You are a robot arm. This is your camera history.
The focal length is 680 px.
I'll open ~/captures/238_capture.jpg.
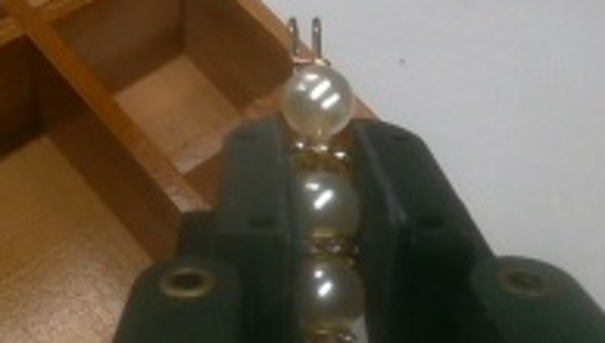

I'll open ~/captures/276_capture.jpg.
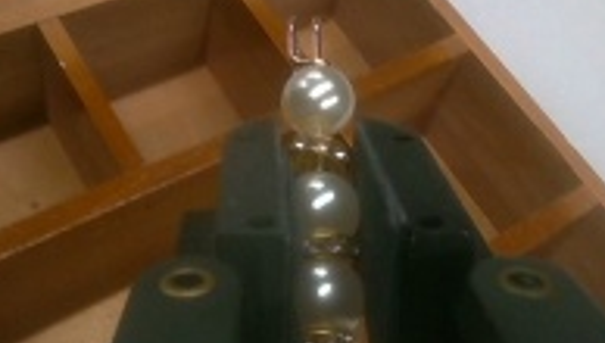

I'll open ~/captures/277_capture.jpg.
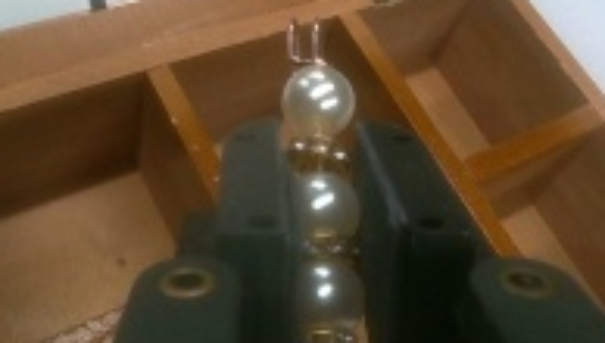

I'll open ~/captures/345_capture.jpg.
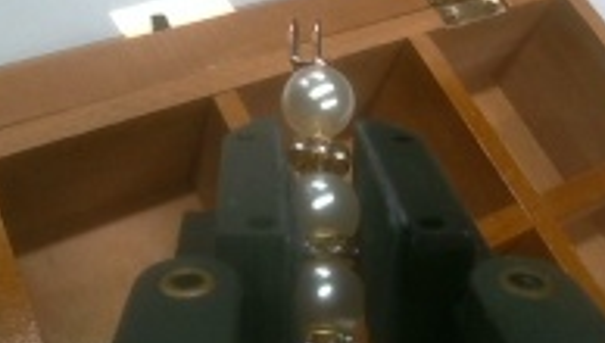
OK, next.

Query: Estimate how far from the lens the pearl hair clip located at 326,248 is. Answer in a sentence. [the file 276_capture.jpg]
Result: That's 95mm.
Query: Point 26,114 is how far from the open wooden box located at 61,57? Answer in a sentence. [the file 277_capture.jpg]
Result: They're about 18mm apart.
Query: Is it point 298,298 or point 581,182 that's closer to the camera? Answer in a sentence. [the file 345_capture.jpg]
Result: The nearer one is point 298,298.
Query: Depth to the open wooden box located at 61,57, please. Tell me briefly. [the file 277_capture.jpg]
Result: About 172mm.
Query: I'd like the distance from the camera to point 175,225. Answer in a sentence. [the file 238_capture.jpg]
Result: I'd say 189mm.
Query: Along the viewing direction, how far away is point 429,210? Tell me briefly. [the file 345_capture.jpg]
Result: 84mm.
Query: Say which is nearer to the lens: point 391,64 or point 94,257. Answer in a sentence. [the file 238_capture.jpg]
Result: Point 94,257 is nearer.
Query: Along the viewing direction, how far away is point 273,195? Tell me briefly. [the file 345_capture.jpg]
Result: 87mm, roughly.
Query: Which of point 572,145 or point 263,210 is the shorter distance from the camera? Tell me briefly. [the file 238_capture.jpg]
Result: Looks like point 263,210.
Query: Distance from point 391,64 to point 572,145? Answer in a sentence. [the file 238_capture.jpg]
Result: The distance is about 88mm.
